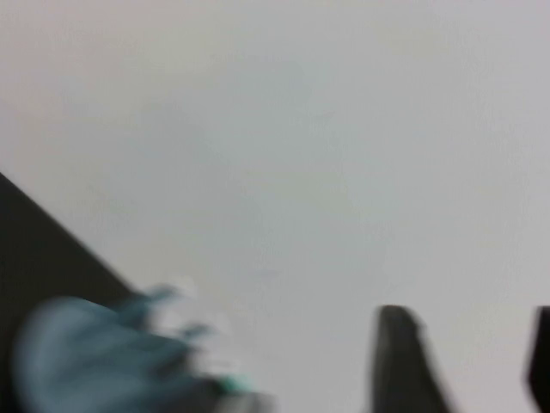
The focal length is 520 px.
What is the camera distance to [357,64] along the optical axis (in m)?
0.617

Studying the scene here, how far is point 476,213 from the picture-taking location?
0.714 metres

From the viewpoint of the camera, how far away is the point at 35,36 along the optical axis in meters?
0.586

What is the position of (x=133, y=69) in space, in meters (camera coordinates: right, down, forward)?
(-0.166, -0.165, 0.610)

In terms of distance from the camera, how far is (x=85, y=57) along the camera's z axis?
60.0 centimetres

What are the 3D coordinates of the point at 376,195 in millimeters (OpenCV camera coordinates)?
(134, -21, 702)

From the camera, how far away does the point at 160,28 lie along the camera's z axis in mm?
590

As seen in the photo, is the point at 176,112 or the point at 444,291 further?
the point at 444,291

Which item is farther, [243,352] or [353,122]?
[243,352]

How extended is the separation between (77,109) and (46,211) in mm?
150

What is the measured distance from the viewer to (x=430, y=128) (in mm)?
657

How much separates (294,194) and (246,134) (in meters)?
0.105

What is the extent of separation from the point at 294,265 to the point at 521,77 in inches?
14.89

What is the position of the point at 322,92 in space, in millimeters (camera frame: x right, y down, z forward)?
(55, -144, 631)

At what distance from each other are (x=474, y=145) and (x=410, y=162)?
8.1 centimetres

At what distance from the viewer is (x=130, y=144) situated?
0.653 meters

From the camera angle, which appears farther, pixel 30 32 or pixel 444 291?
pixel 444 291

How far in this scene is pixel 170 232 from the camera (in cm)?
71.9

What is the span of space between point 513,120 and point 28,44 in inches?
22.76

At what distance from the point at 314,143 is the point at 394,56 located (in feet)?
0.454

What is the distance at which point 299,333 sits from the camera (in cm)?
82.1
